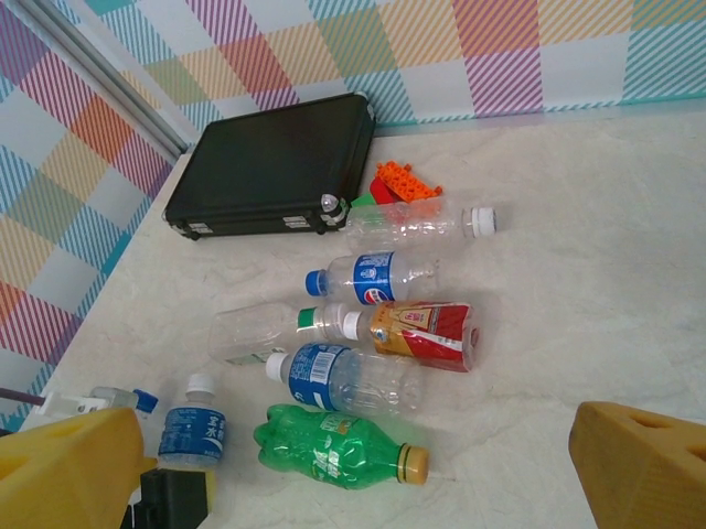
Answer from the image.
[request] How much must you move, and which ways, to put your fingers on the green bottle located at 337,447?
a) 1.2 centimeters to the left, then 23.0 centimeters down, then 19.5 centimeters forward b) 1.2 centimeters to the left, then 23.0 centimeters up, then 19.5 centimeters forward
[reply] a)
